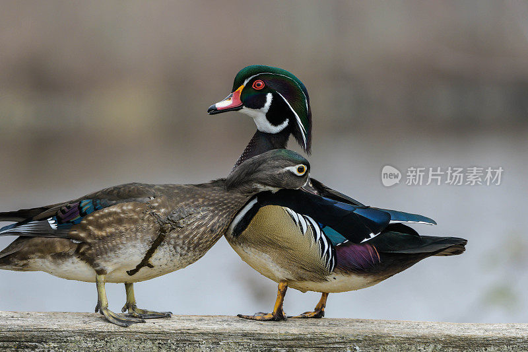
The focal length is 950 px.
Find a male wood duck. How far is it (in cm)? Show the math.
Pixel: (314, 211)
Endpoints: (233, 84), (367, 286)
Apparent size = √((367 - 233)² + (286 - 84)²) = 242 px
Real size ≈ 29.0 cm
Depth = focal length × real size / apparent size = 950 × 29.0 / 242 = 113.8 cm
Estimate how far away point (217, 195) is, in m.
1.126
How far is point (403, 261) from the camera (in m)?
1.141
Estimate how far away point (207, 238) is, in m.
1.112
